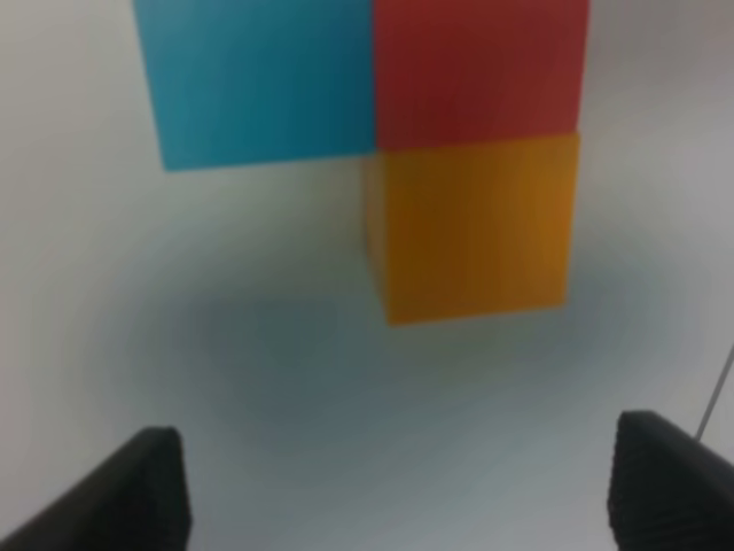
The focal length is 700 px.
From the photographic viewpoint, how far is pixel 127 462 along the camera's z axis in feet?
0.334

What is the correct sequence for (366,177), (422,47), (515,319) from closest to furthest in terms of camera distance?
(422,47) → (366,177) → (515,319)

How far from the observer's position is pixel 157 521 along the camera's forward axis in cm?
10.5

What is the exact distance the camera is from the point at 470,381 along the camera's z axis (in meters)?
0.215

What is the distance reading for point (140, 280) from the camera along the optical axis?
0.182 meters

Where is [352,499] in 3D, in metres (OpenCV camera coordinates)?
(-0.005, 0.072, 0.227)

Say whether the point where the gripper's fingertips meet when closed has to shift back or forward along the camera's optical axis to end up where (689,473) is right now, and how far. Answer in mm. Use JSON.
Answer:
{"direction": "back", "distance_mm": 27}

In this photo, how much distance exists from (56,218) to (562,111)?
12.0 cm

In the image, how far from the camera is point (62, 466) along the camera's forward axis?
0.665 ft

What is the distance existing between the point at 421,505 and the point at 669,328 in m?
0.098

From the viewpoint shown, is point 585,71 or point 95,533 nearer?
point 95,533

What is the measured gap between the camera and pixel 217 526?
0.222 meters

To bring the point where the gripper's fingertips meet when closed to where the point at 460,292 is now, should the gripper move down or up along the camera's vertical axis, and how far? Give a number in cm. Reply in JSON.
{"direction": "up", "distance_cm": 2.7}

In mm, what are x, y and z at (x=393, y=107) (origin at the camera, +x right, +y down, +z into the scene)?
(4, -31, 127)

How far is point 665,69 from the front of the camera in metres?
0.180

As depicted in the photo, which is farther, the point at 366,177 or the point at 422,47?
the point at 366,177

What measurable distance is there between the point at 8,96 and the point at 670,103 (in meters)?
0.161

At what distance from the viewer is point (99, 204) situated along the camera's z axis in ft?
0.561

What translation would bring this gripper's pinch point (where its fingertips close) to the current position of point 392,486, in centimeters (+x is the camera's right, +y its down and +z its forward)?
(0.5, 3.8, 10.7)

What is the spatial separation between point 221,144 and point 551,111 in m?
0.062

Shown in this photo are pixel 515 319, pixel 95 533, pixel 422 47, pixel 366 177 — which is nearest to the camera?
pixel 95 533

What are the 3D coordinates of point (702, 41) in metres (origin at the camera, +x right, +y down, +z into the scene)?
(0.084, -0.059, 0.179)

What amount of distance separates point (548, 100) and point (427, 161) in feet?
0.083

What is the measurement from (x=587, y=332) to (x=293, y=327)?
0.295 feet

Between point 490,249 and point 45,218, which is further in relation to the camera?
point 45,218

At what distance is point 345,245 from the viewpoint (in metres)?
0.187

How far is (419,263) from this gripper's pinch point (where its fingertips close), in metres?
0.040
